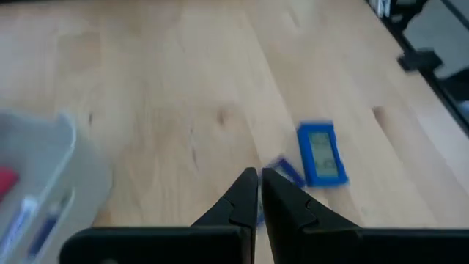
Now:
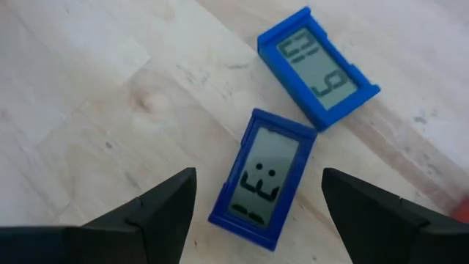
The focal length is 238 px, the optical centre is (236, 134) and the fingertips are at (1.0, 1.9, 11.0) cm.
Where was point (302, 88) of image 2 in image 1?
[310, 158]
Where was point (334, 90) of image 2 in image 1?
[326, 168]
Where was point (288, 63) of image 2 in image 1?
[309, 143]
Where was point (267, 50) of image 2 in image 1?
[302, 131]
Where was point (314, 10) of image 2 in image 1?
[335, 125]
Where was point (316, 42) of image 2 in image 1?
[329, 142]
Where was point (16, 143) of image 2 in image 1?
[143, 101]
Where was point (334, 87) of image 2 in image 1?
[327, 167]
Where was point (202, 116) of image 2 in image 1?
[249, 145]
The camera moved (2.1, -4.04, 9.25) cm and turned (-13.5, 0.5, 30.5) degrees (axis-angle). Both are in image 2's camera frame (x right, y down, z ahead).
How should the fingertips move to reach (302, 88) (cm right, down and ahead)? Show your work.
In image 1: (310, 158)
Lens distortion: small
Without the rotation = (310, 158) rotated by (13.5, -0.5, -30.5) degrees = (297, 63)
Parallax in y = 63 - 88 = -25 px
Pixels from centre = 63 - 134 = -71 px
Depth = (focal length * move down - pixels from centre * move ahead) / parallax = (238 * (-4.04) - (-71) * 9.25) / (-25) = (-961.52 - (-656.75)) / (-25) = -304.77 / (-25) = 12.2 cm
Right of the camera = (x - centre x) * depth / focal length = (302 - 236) * 12.2 / 238 = 3.4 cm
Down from the camera = (y - centre y) * depth / focal length = (88 - 134) * 12.2 / 238 = -2.4 cm
From the fingertips = (right, down, depth) - fingertips = (3.4, -2.4, 12.2) - (1.0, 1.9, 11.0) = (2.4, -4.3, 1.2) cm
Between the fingers? no
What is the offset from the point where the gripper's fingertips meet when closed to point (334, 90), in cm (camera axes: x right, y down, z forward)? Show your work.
In image 1: (326, 168)
Lens distortion: small
Without the rotation = (326, 168) rotated by (13.5, -0.5, -30.5) degrees = (315, 64)
Parallax in y = 64 - 90 = -26 px
Pixels from centre = 64 - 134 = -70 px
Depth = (focal length * move down - pixels from centre * move ahead) / parallax = (238 * (-4.04) - (-70) * 9.25) / (-26) = (-961.52 - (-647.5)) / (-26) = -314.02 / (-26) = 12.1 cm
Right of the camera = (x - centre x) * depth / focal length = (334 - 236) * 12.1 / 238 = 5.0 cm
Down from the camera = (y - centre y) * depth / focal length = (90 - 134) * 12.1 / 238 = -2.2 cm
From the fingertips = (right, down, depth) - fingertips = (5.0, -2.2, 12.1) - (1.0, 1.9, 11.0) = (4.0, -4.1, 1.1) cm
Between the fingers? no
